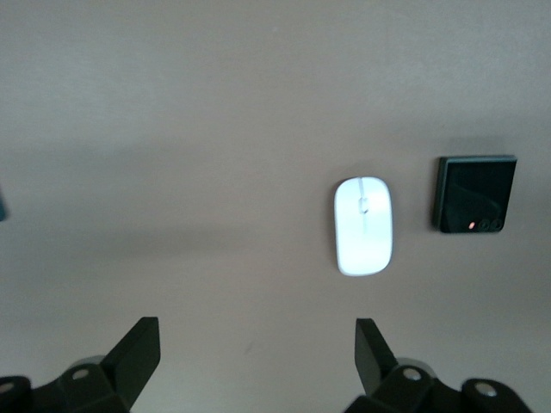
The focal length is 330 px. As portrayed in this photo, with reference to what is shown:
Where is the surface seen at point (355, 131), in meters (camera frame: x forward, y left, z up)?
(0.341, -0.079, 0.081)

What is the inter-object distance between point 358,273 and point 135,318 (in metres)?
0.28

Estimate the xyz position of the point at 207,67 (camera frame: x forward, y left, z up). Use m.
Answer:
(0.325, 0.069, 0.140)

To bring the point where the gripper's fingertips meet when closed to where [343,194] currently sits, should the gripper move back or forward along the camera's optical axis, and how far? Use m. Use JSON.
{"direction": "forward", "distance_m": 0.177}

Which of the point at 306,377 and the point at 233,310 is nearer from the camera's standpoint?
the point at 233,310

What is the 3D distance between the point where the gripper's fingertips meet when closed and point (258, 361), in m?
0.29

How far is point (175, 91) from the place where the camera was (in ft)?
1.09

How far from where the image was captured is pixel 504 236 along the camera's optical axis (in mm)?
372

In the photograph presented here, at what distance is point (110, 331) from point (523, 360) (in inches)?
20.64

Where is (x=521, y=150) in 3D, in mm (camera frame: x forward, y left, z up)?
(345, -253, 63)

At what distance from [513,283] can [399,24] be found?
0.32m

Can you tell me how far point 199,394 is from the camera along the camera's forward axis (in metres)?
0.44

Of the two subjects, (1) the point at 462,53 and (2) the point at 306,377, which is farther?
(2) the point at 306,377

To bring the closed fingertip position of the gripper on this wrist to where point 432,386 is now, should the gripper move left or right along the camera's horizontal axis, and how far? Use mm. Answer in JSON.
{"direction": "right", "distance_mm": 57}

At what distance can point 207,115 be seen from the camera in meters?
0.34

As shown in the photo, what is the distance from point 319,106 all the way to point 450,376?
38.0 centimetres

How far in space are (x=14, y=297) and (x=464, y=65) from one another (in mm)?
566

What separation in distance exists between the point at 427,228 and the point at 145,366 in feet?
1.07

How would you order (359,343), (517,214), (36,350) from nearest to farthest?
(359,343) → (517,214) → (36,350)

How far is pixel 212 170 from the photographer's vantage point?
1.164 feet

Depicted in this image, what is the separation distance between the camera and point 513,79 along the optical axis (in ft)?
1.07

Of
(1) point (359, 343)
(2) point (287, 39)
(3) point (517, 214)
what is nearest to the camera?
(1) point (359, 343)

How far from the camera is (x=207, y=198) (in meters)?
0.36

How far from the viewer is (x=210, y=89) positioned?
33.1cm

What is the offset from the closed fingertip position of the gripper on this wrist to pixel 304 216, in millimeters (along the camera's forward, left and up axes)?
(204, -39, 55)

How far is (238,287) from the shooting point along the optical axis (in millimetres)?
396
